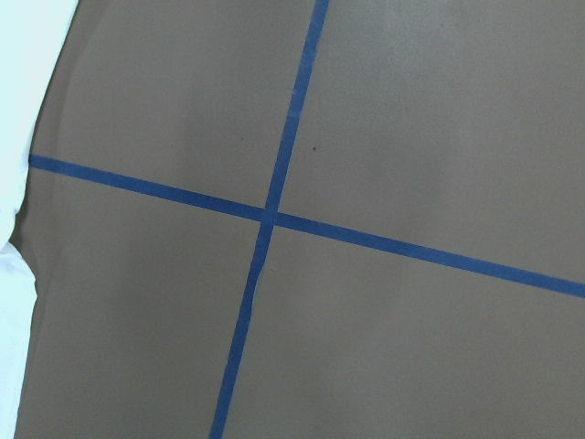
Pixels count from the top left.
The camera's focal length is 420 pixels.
Q1. The spot at pixel (369, 134) is how far from the camera?
A1. About 0.313 meters.

Q2. The spot at pixel (359, 28) is how far from the camera?
A2. About 0.313 meters.

Q3. The spot at pixel (443, 337) is how far from the camera?
A3. About 0.313 meters.

Q4. The spot at pixel (186, 185) is how far from the camera?
A4. About 0.317 meters.

